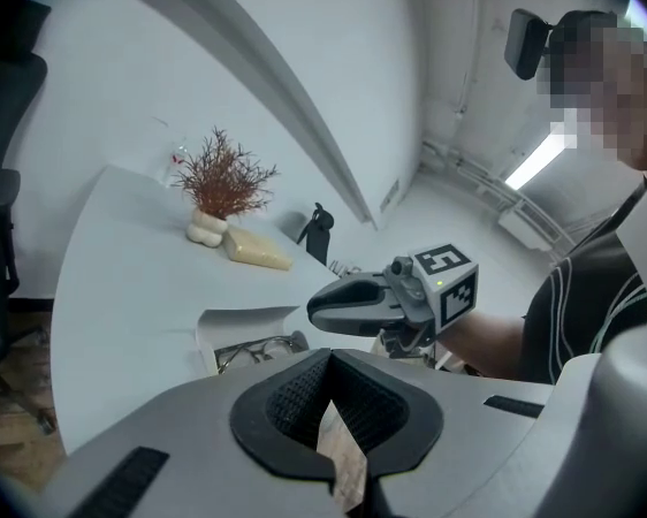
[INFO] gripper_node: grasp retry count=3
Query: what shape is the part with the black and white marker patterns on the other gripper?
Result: roughly a cube
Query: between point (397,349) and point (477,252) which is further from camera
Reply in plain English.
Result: Farther: point (477,252)
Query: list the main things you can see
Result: table, vase with reddish-brown sprigs, yellowish block, open white container, glasses, handheld gripper, person, black chair
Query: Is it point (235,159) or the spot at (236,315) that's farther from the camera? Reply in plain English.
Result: That's point (235,159).
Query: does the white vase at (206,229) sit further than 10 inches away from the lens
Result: Yes.
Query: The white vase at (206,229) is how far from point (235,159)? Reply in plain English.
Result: That's roughly 7.1 inches.
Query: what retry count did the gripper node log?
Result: 3
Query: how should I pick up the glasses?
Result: gently by the frame, avoid touching the lenses
